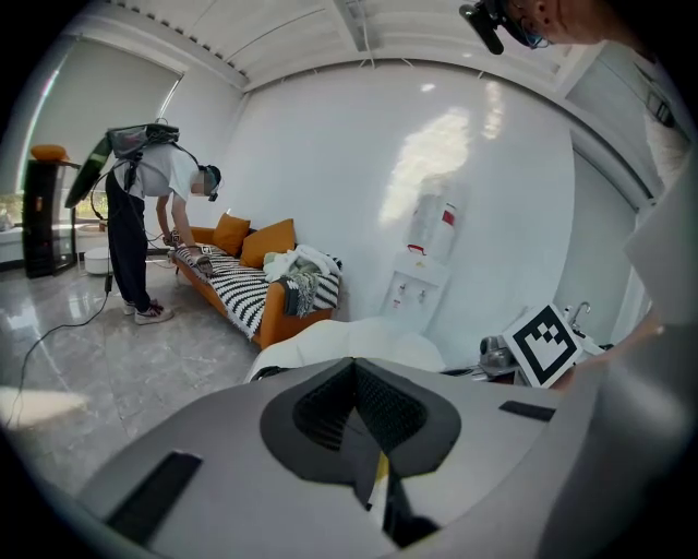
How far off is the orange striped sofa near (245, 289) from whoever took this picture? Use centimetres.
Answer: approx. 85.5 cm
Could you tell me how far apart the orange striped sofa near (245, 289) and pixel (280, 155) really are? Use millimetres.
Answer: approx. 1382 mm
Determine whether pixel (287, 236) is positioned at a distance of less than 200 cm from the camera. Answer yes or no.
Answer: yes
